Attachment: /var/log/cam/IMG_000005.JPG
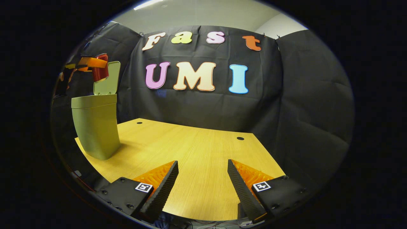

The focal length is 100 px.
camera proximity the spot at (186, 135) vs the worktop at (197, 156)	The worktop at (197, 156).
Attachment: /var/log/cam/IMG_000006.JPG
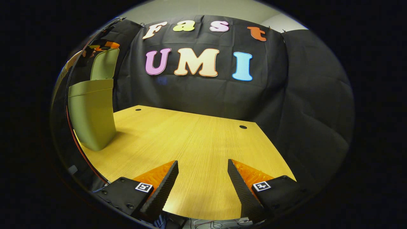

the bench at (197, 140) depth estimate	45.6 cm.
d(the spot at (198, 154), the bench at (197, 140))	10.5 cm.
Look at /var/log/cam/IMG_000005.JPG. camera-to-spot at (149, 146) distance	47.5 cm.
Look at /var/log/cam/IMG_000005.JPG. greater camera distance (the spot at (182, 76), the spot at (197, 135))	The spot at (182, 76).
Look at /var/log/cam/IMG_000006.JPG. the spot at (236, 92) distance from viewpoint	75.5 cm.
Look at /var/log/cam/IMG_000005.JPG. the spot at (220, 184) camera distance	27.3 cm.
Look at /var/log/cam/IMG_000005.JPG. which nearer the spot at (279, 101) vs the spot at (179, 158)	The spot at (179, 158).
